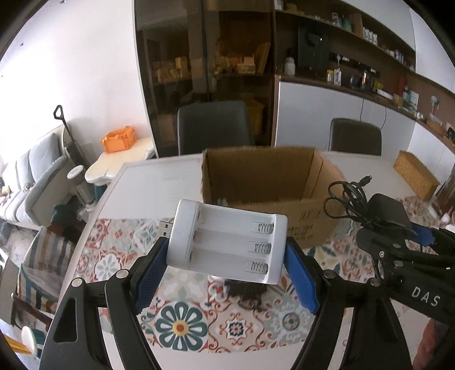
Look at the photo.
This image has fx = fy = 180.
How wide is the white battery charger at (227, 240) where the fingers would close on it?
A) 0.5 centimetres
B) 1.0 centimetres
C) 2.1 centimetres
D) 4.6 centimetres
D

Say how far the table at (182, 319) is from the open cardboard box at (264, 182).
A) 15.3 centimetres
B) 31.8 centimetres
B

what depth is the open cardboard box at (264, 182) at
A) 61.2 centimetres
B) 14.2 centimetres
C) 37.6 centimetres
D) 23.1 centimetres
C

